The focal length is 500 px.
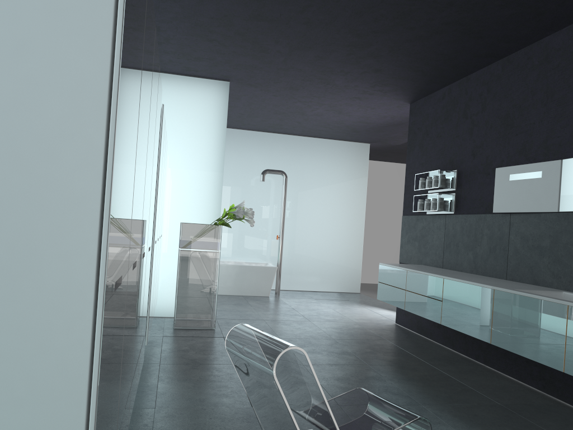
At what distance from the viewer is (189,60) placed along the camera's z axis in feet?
23.1

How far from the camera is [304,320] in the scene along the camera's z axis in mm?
8252

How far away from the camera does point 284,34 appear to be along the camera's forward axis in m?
5.84

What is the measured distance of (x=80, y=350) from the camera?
135cm

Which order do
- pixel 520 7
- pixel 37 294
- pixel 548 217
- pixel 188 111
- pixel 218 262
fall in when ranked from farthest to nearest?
pixel 188 111, pixel 218 262, pixel 548 217, pixel 520 7, pixel 37 294

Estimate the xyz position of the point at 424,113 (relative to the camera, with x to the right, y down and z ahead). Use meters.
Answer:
(2.24, -1.81, 8.02)

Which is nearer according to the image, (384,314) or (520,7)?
(520,7)

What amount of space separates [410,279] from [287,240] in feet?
18.9

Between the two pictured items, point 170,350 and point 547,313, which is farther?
point 170,350

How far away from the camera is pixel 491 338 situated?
15.8 feet

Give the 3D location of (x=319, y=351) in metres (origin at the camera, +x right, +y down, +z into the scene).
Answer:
(0.42, 1.57, 6.20)

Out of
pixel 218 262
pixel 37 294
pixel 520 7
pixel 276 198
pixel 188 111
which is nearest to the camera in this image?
pixel 37 294

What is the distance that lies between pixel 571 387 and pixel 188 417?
3.62m

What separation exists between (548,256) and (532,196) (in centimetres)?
67

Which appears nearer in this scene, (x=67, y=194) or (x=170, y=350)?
(x=67, y=194)

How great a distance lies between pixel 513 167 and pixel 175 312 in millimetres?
4726

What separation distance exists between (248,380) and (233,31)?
4.29 metres

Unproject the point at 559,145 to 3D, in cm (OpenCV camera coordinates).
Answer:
(282, -83, 512)

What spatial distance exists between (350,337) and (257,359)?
4580mm

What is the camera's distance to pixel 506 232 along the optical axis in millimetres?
5816

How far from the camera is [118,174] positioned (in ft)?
4.91

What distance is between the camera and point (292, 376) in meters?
3.09

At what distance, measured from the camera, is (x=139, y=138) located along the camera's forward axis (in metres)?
2.15
